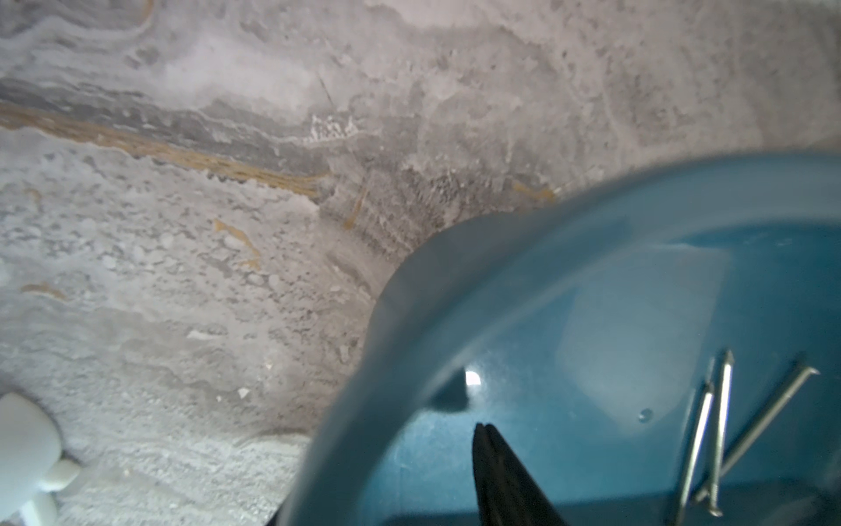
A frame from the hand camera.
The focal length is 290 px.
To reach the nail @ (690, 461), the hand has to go right.
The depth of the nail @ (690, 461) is 12cm.
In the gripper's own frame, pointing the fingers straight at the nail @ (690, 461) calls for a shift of 12cm right and 4cm down.
